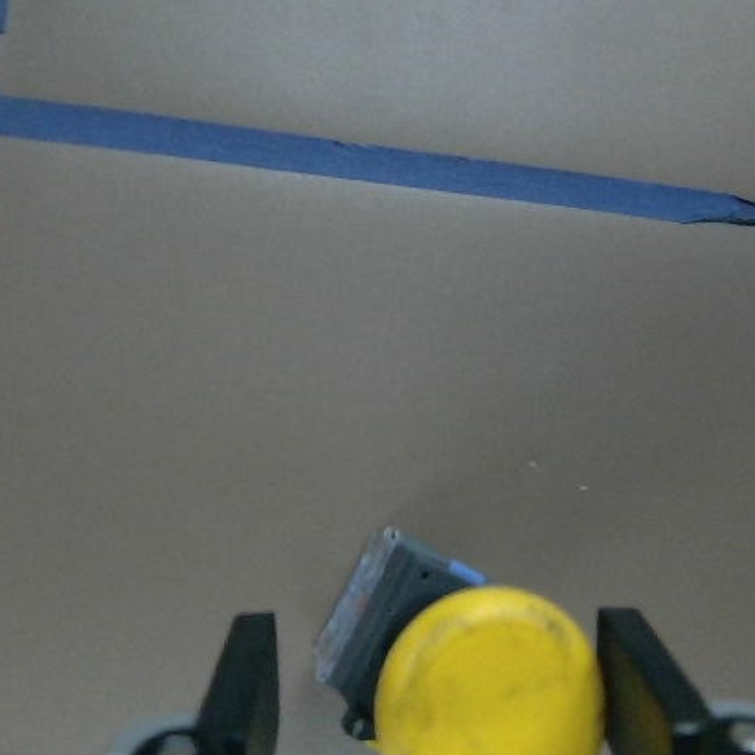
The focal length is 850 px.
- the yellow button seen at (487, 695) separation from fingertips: 1.0 inches
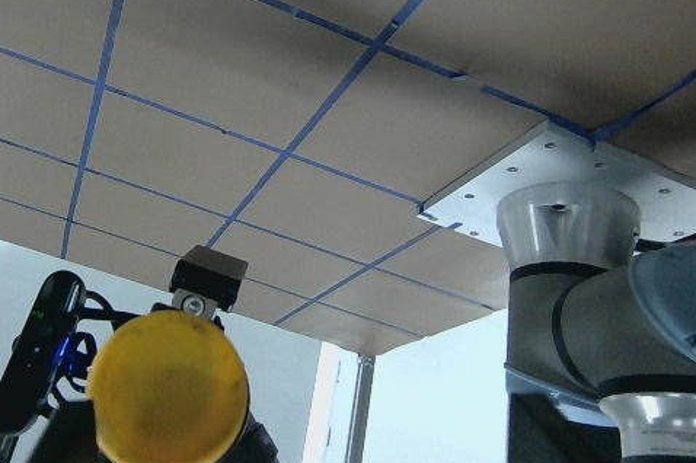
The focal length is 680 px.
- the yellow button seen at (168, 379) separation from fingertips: 1.7 inches
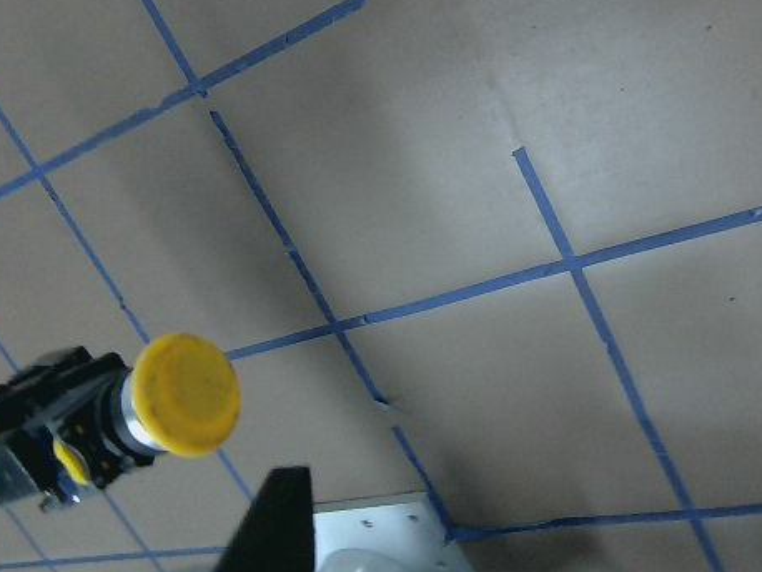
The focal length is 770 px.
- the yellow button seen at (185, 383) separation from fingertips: 9.3 inches
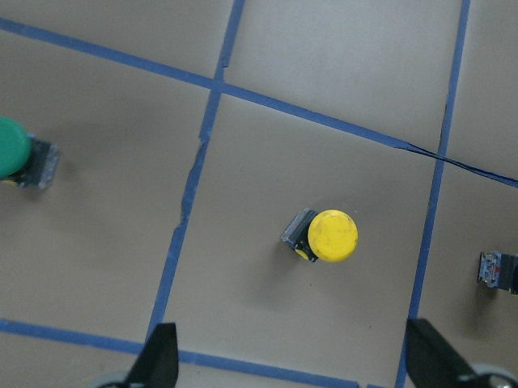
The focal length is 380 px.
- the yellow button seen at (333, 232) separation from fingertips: 5.0 inches
